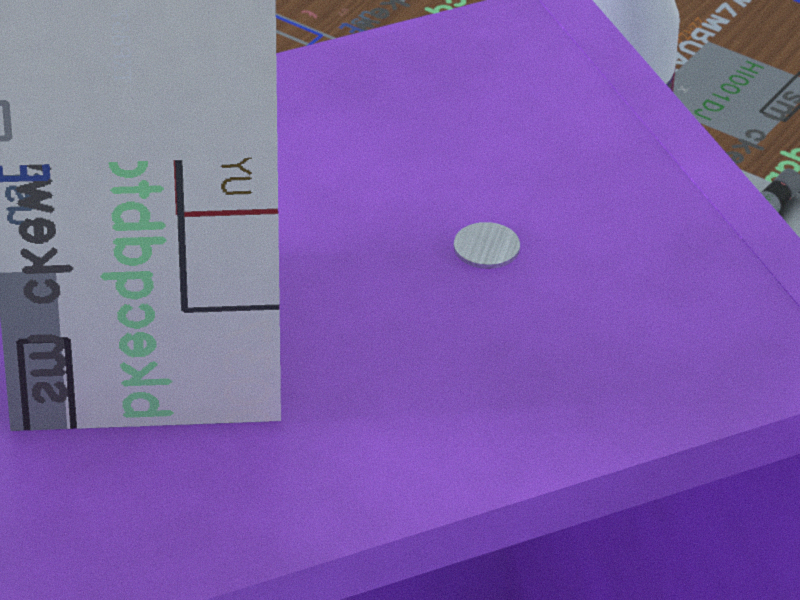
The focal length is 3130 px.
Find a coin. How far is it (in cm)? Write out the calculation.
Location: (486, 245)
Edges: (454, 245), (519, 245)
Apparent size = 519 − 454 = 65 px
Actual size ≈ 1.9 cm
Depth = focal length × actual size / apparent size = 3130 × 1.9 / 65 = 91.5 cm
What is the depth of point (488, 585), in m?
1.165
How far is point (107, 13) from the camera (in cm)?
75.1
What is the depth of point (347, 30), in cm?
261.2
